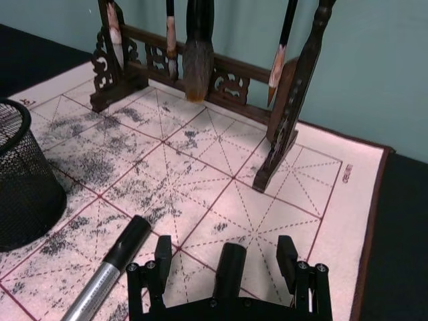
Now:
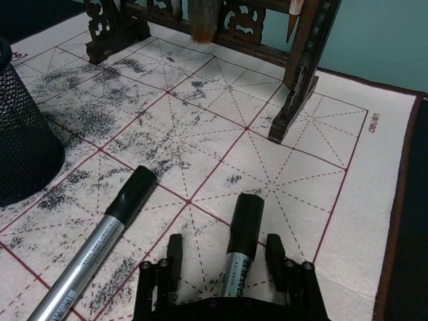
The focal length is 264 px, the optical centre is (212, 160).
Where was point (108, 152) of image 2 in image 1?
[106, 199]
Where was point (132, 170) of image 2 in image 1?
[129, 217]
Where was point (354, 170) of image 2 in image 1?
[329, 219]
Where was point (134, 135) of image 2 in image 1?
[131, 183]
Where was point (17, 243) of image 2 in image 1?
[19, 288]
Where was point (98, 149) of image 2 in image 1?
[98, 196]
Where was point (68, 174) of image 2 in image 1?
[69, 221]
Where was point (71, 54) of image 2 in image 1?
[75, 102]
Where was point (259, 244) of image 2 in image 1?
[241, 289]
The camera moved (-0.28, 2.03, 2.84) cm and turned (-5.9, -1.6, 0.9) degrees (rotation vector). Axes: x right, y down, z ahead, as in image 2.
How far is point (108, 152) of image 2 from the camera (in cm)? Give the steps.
Match in image 1: (106, 199)
Lens distortion: small
Without the rotation = (106, 199) rotated by (5.9, 1.6, -0.9) degrees = (116, 173)
Disparity in y = 173 − 152 = 21 px
Pixels from centre = 173 − 160 = 13 px
Depth = (focal length × move down − pixels from centre × move ahead) ÷ disparity = (264 × 2.03 − 13 × 2.84) ÷ 21 = (535.92 − 36.92) ÷ 21 = 499 ÷ 21 = 23.8 cm
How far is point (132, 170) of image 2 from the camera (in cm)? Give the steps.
Match in image 1: (129, 217)
Lens distortion: small
Without the rotation = (129, 217) rotated by (5.9, 1.6, -0.9) degrees = (139, 190)
Disparity in y = 190 − 170 = 20 px
Pixels from centre = 190 − 160 = 30 px
Depth = (focal length × move down − pixels from centre × move ahead) ÷ disparity = (264 × 2.03 − 30 × 2.84) ÷ 20 = (535.92 − 85.2) ÷ 20 = 450.72 ÷ 20 = 22.5 cm
